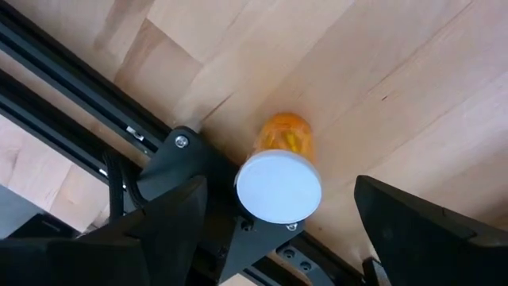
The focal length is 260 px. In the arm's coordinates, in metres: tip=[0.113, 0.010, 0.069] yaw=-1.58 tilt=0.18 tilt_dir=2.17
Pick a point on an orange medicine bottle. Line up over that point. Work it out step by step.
Orange medicine bottle: pixel (279, 171)
Where the gripper would land: (283, 164)
Gap right in the image: about -0.001 m
Gap up in the image: about -0.004 m
Image right, in the arm's axes = (cos(yaw), sin(yaw)) = (cos(-1.58), sin(-1.58)) = (-0.009, -1.000)
Image up, in the arm's axes = (-sin(yaw), cos(yaw)) = (1.000, -0.009)
Move = gap right * image right + gap up * image up = -0.001 * (-0.009, -1.000) + (-0.004) * (1.000, -0.009) = (-0.004, 0.001) m
New position = tip + move = (0.113, 0.010) + (-0.004, 0.001) = (0.109, 0.011) m
Length of the move = sqrt((-0.004)^2 + 0.001^2) = 0.004 m
Lined up before the move (within 0.02 m)? 0.004 < 0.02, so yes
